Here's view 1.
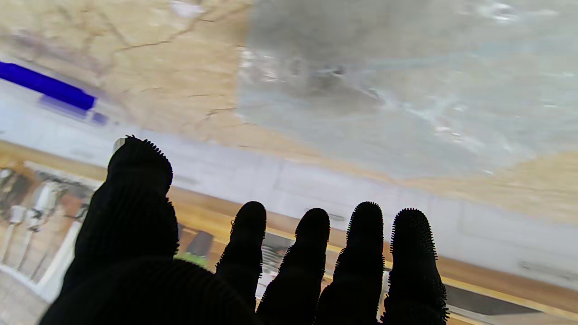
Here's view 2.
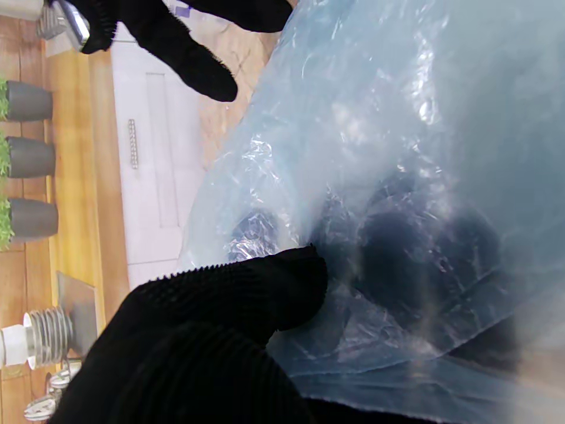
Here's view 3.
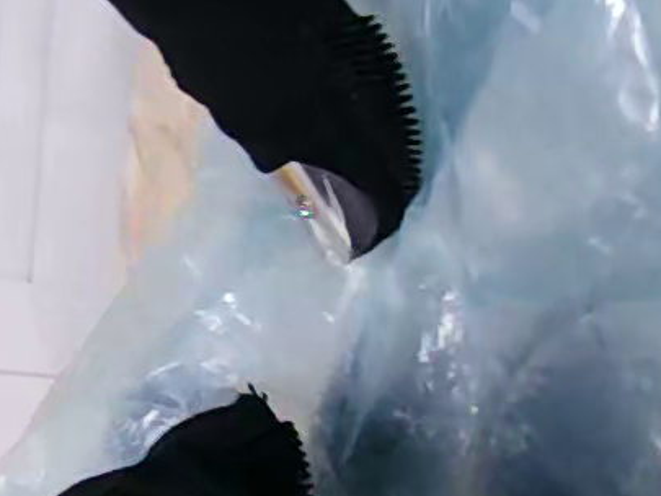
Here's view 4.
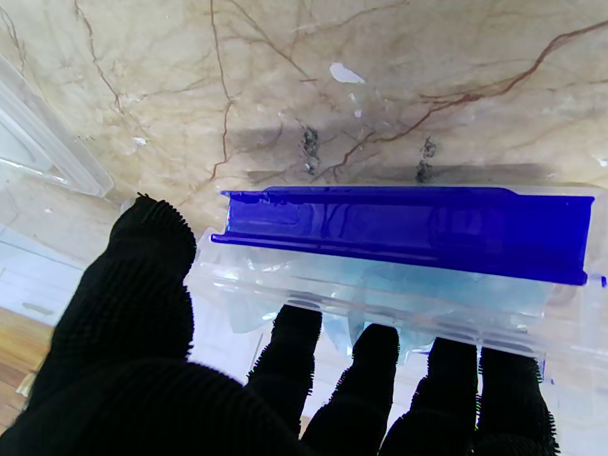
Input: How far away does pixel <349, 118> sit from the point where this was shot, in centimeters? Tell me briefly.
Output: It's about 13.8 centimetres away.
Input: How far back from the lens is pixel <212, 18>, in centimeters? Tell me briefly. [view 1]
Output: Approximately 20.4 centimetres.
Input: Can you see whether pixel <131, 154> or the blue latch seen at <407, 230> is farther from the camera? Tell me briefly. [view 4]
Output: It would be pixel <131, 154>.
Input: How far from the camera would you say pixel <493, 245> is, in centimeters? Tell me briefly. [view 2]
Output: About 10.0 centimetres from the camera.
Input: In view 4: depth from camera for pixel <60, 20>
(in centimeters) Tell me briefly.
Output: 15.4 centimetres or so.
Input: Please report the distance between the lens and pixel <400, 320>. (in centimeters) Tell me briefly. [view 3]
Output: Somewhere near 13.4 centimetres.
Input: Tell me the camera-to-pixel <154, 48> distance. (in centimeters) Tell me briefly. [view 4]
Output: Its depth is about 14.7 centimetres.
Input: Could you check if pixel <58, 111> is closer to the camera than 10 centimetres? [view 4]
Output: No
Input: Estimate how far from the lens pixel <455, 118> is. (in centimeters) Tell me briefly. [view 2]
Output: Looks like 11.0 centimetres.
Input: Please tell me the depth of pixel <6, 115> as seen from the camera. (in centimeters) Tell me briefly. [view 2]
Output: It's about 41.5 centimetres away.
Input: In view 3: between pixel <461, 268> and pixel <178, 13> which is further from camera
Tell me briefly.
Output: I'd go with pixel <461, 268>.
